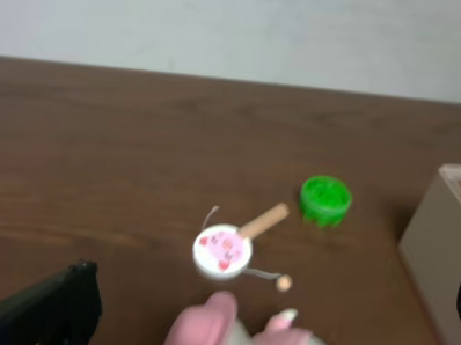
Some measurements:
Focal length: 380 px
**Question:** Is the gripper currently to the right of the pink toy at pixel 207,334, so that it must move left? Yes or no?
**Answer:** yes

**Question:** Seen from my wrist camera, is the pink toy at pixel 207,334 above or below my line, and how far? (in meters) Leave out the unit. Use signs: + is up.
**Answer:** -0.123

